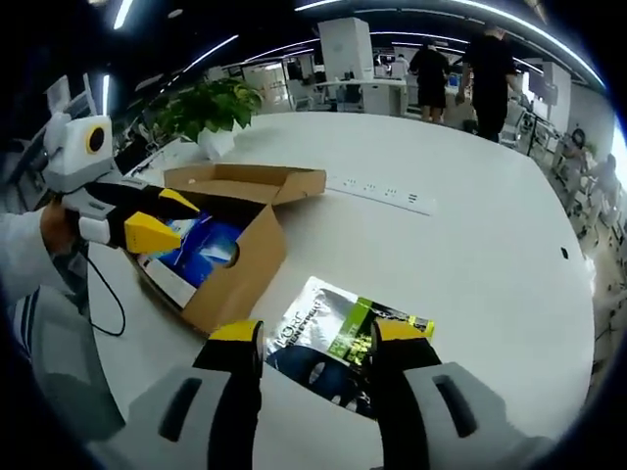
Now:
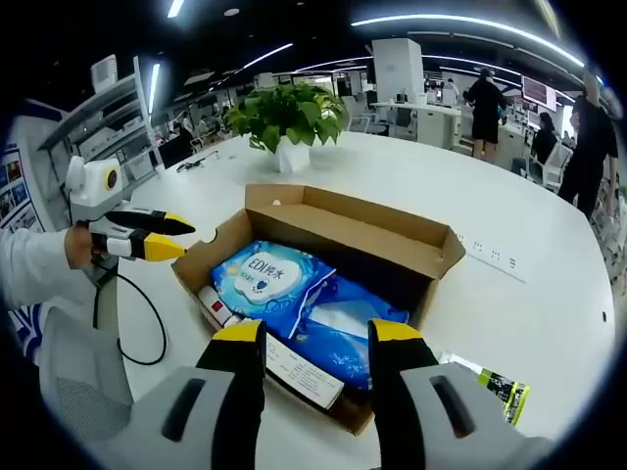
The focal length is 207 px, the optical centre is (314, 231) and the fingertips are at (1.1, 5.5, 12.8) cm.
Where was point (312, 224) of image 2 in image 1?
[206, 189]
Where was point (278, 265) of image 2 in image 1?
[181, 223]
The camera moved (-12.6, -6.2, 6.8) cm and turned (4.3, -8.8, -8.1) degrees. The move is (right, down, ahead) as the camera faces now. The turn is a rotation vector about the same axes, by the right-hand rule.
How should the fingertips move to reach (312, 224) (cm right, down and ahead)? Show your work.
In image 1: (206, 189)
Lens distortion: too large to triangulate
Depth by eye: about 28.4 cm
Right of the camera = (x - centre x) * depth / focal length = (312 - 314) * 28.4 / 207 = -0.3 cm
Down from the camera = (y - centre y) * depth / focal length = (224 - 231) * 28.4 / 207 = -1.0 cm
Offset = (right, down, depth) - fingertips = (-0.3, -1.0, 28.4) - (1.1, 5.5, 12.8) = (-1.4, -6.5, 15.6) cm
Would the fingertips close on that exact spot? no
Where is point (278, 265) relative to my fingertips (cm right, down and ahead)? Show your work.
In image 1: (181, 223)
Lens distortion: too large to triangulate
Depth by eye: about 26.2 cm
Right of the camera = (x - centre x) * depth / focal length = (278 - 314) * 26.2 / 207 = -4.6 cm
Down from the camera = (y - centre y) * depth / focal length = (265 - 231) * 26.2 / 207 = 4.3 cm
Offset = (right, down, depth) - fingertips = (-4.6, 4.3, 26.2) - (1.1, 5.5, 12.8) = (-5.7, -1.2, 13.4) cm
Would the fingertips close on that exact spot? no
